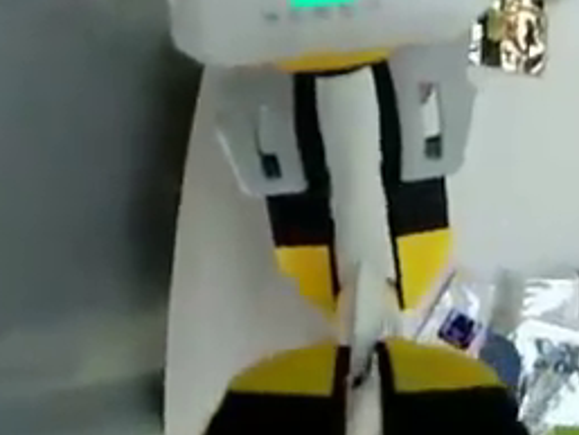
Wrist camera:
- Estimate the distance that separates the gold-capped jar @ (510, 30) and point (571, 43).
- Roughly 4.6 centimeters
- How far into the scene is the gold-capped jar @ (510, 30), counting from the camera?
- Roughly 27.5 centimeters
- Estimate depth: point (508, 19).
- Roughly 27.5 centimeters
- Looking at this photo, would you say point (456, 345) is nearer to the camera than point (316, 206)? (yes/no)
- No
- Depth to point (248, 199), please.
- Roughly 31.0 centimeters
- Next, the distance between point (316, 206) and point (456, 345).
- Roughly 16.7 centimeters
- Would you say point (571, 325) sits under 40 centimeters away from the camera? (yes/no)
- Yes
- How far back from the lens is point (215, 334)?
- Roughly 31.2 centimeters
